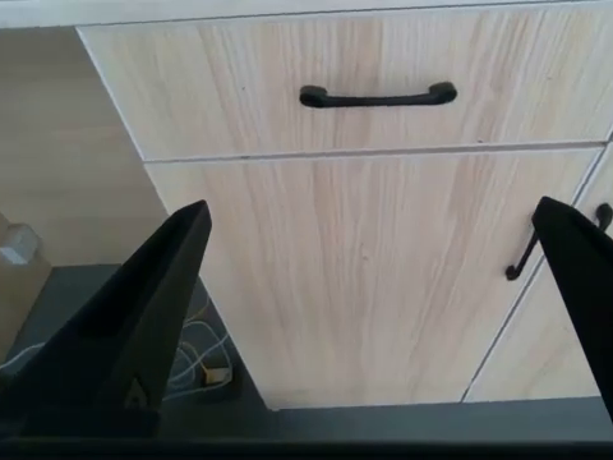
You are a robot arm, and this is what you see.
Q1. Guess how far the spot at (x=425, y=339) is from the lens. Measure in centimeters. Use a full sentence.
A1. The spot at (x=425, y=339) has a depth from the camera of 68.4 cm.

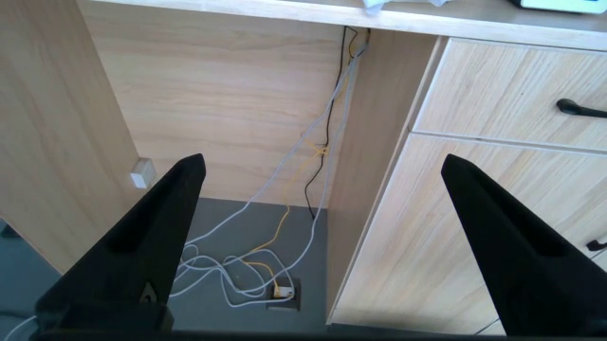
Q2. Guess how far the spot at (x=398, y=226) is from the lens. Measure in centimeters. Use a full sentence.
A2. The spot at (x=398, y=226) has a depth from the camera of 56.9 cm.

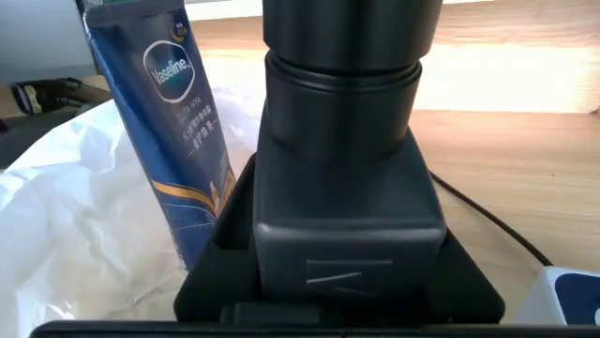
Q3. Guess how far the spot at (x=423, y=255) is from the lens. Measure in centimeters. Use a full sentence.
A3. The spot at (x=423, y=255) has a depth from the camera of 6.4 cm.

